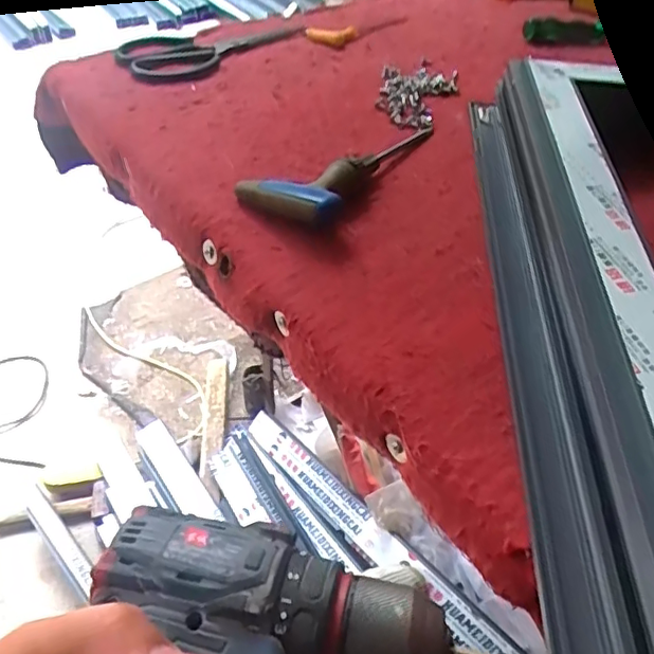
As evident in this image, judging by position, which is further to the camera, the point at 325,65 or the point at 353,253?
the point at 325,65

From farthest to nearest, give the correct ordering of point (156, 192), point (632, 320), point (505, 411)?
point (156, 192) → point (505, 411) → point (632, 320)

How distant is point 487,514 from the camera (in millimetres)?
296

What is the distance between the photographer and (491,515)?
0.967 ft

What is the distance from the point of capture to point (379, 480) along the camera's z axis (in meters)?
1.082

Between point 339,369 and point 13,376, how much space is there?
49.87 inches

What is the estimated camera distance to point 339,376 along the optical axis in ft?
1.193

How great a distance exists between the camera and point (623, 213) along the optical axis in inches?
14.77

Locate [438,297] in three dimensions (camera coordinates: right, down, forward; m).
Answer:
(0.075, -0.019, 0.397)

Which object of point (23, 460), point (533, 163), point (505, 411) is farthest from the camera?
point (23, 460)

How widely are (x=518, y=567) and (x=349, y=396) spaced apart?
0.426 ft

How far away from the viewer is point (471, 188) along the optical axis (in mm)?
499

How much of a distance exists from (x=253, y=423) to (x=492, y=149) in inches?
33.41

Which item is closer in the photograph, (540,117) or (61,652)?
(61,652)

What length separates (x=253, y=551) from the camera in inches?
9.27

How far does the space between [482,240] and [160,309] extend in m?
1.276

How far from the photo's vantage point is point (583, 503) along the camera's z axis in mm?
270

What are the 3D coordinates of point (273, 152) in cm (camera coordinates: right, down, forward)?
(-4.7, -15.3, 52.5)

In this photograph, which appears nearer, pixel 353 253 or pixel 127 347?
pixel 353 253

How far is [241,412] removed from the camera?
134.7 cm

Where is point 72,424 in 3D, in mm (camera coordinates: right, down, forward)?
(-559, 215, 1309)

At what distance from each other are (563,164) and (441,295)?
0.127 metres
